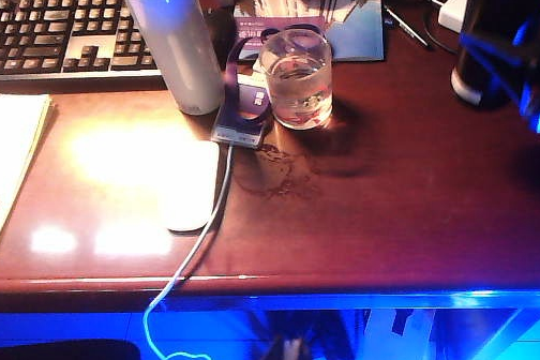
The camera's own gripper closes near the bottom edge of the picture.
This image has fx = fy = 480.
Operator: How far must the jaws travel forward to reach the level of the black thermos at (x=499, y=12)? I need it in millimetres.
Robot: 343mm.
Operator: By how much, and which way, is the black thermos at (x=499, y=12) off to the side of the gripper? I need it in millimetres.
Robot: Right: 139mm.
